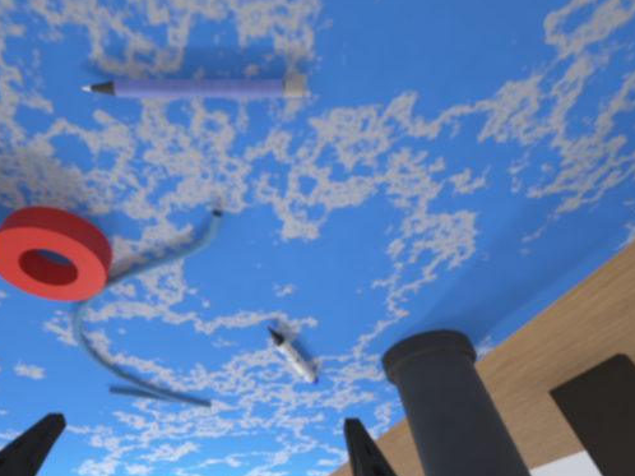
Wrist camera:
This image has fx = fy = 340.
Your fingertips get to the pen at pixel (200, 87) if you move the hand 0.8 cm to the left, 11.0 cm up and 8.2 cm forward.
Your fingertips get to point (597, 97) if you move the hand 18.7 cm to the right, 10.8 cm up and 11.0 cm forward.
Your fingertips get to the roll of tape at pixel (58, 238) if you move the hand 9.5 cm to the left, 3.8 cm up and 9.0 cm forward.
